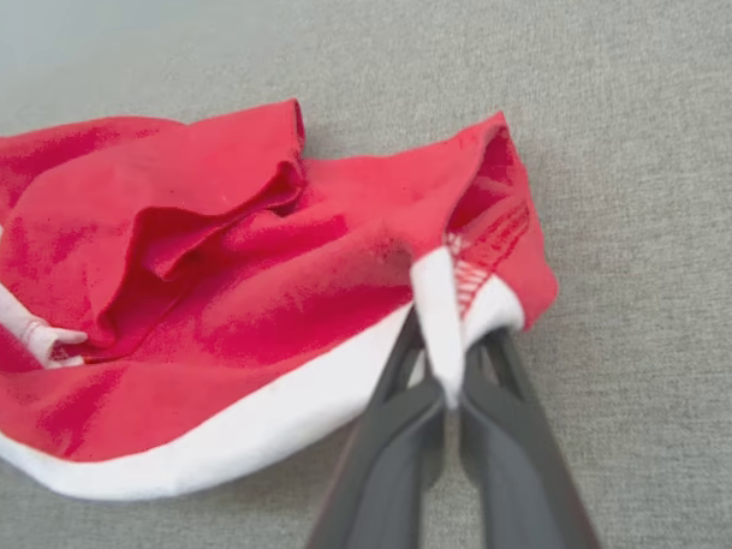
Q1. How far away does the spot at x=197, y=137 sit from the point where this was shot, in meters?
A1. The depth is 0.25 m.

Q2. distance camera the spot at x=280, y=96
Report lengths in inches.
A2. Maybe 12 in.

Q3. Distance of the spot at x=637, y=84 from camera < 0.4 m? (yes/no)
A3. yes

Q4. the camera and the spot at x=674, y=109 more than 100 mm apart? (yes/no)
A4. yes

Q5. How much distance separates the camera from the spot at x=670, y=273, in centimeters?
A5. Depth: 17 cm.

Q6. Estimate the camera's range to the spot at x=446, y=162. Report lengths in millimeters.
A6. It's roughly 199 mm from the lens.

